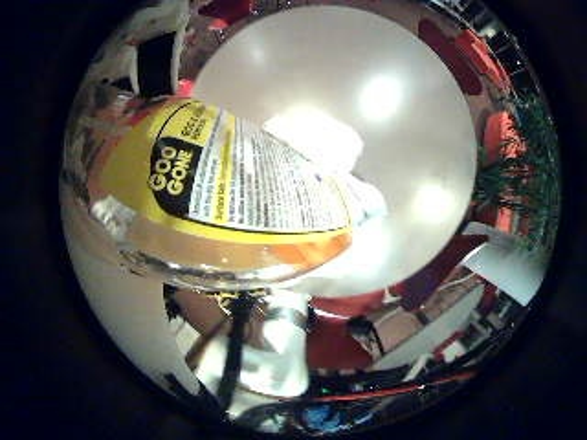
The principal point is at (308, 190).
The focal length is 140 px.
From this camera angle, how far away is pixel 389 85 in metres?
0.27

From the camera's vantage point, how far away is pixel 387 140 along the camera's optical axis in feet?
0.91

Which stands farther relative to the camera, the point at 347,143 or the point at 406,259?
the point at 406,259

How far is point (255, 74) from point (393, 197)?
45.4 centimetres

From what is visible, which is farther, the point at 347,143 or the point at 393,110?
the point at 393,110

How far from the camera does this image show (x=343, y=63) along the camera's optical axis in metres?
0.27

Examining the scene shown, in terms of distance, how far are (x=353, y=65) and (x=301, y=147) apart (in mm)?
286

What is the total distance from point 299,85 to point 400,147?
0.28 metres

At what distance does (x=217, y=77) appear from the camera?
279mm

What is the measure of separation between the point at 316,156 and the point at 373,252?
259 millimetres

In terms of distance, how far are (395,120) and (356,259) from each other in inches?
13.42

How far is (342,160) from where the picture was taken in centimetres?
21.5

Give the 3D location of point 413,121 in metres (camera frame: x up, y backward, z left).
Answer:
(0.157, -0.273, -0.254)

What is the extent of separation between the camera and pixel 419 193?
28.0 cm

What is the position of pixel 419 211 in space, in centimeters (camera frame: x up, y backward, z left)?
(-6.7, -28.1, -26.5)

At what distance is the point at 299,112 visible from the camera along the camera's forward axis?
27.8 centimetres

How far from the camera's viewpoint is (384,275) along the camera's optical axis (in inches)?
11.34

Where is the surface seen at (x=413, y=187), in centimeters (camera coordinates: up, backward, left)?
(-0.8, -28.0, -24.2)

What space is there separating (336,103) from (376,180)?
192 millimetres

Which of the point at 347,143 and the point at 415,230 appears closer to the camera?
the point at 347,143

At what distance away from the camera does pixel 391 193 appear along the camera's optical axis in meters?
0.28
